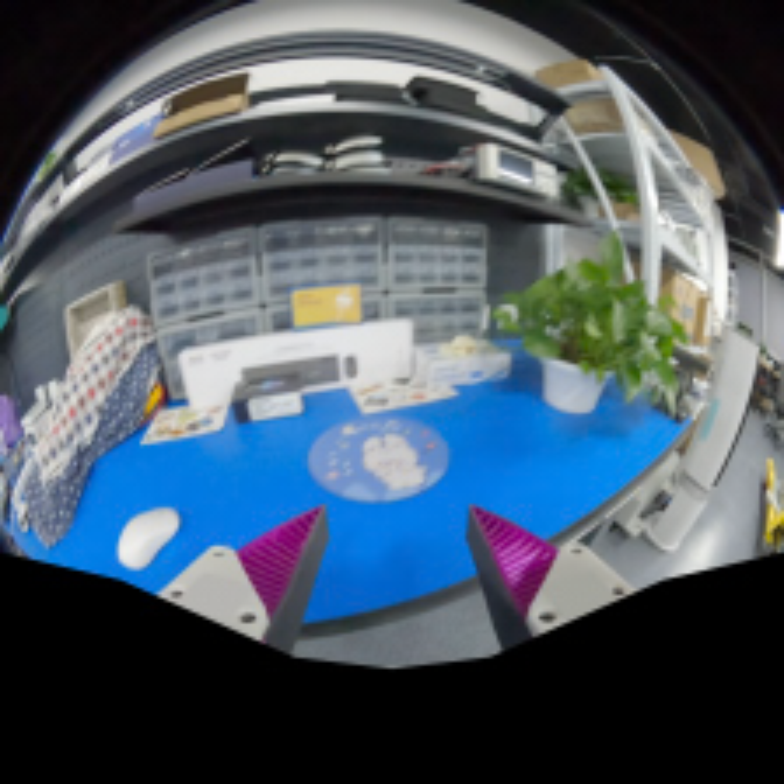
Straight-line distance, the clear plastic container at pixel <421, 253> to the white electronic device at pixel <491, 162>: 0.287m.
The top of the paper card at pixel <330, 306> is 0.219m above the tabletop.
